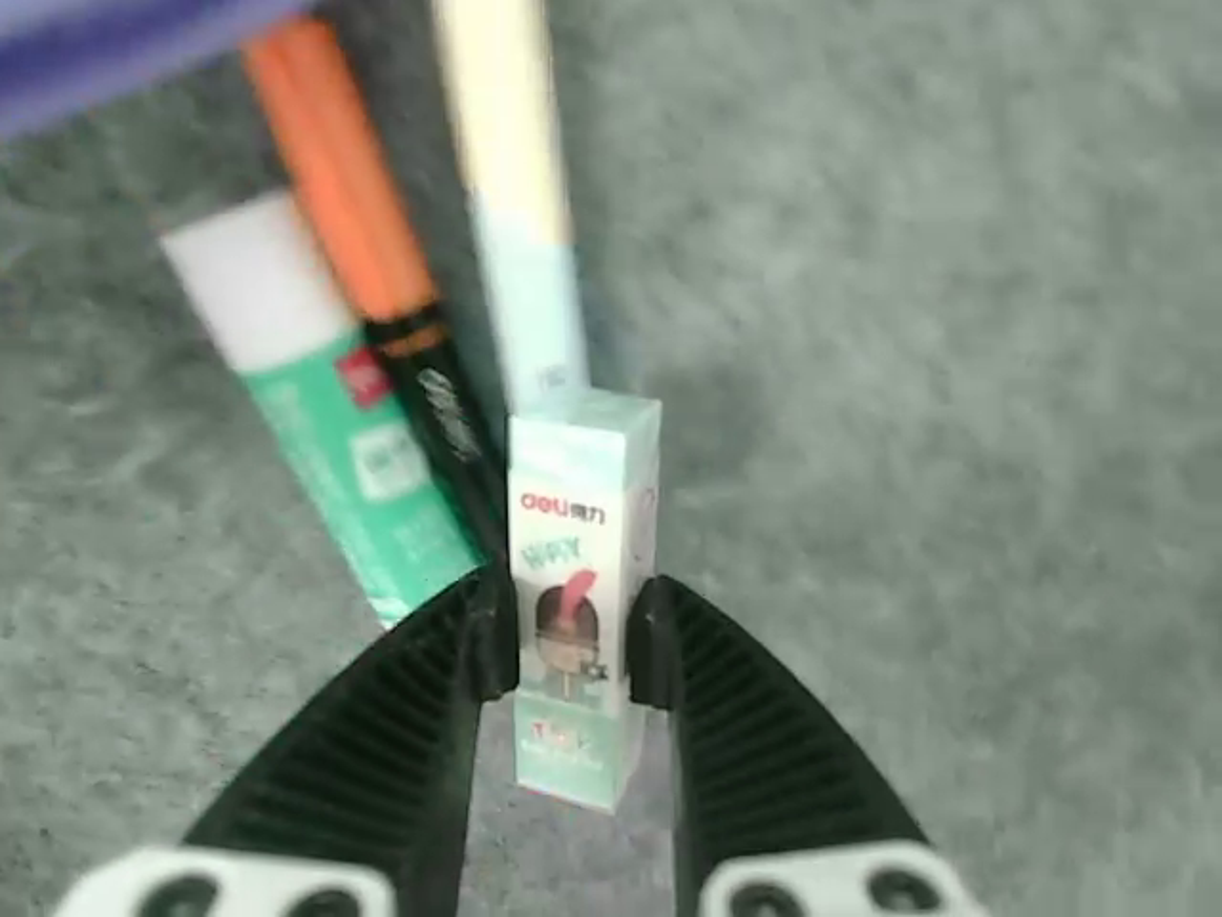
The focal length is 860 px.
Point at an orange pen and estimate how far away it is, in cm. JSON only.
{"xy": [298, 75], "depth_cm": 11.3}
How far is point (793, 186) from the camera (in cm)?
12.8
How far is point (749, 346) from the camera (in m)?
0.14
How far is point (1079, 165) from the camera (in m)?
0.12
